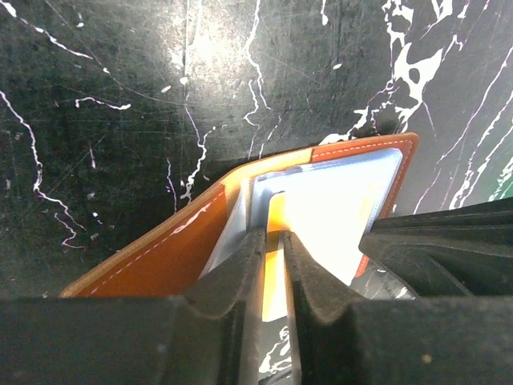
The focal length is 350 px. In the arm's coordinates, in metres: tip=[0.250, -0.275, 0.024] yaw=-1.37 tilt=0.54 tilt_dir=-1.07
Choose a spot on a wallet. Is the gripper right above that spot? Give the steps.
Wallet: at (153, 269)
Spot straight below the gripper: (272, 237)
Gap right in the picture ≈ -0.049 m
Gap up in the picture ≈ 0.015 m (measured parallel to the ground, though from here the point appears below the landing spot)
Picture right, in the arm's axes = (cos(yaw), sin(yaw)) = (cos(-1.37), sin(-1.37)) = (0.199, -0.980)
Picture up, in the arm's axes = (-sin(yaw), cos(yaw)) = (0.980, 0.199)
Move = gap right * picture right + gap up * picture up = -0.049 * (0.199, -0.980) + 0.015 * (0.980, 0.199) = (0.005, 0.051) m
New position = tip + move = (0.250, -0.275) + (0.005, 0.051) = (0.255, -0.224) m
Length of the move = sqrt(0.005^2 + 0.051^2) = 0.051 m
Lined up (within 0.02 m)? 0.051 >= 0.02, so no
